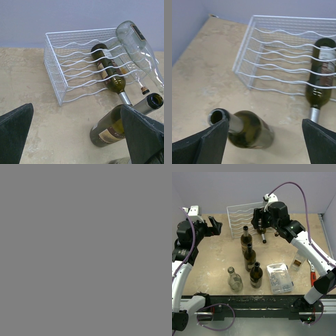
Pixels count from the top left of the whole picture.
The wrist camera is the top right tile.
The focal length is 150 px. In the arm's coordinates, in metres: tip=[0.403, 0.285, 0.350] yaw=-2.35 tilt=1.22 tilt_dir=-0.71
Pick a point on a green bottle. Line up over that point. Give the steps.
Green bottle: at (322, 72)
Spot straight below the gripper: (288, 147)
Error right in the image ≈ 0.116 m
Error up in the image ≈ 0.184 m
Image right, in the arm's axes = (cos(yaw), sin(yaw)) = (cos(-2.35), sin(-2.35)) = (-0.703, -0.711)
Image up, in the arm's axes = (-sin(yaw), cos(yaw)) = (0.711, -0.703)
Move = error right * image right + error up * image up = 0.116 * (-0.703, -0.711) + 0.184 * (0.711, -0.703) = (0.049, -0.212) m
Target = tip + move = (0.403, 0.285) + (0.049, -0.212) = (0.452, 0.073) m
Length of the move = sqrt(0.049^2 + (-0.212)^2) = 0.218 m
Already lined up (within 0.02 m)? 0.218 >= 0.02, so no
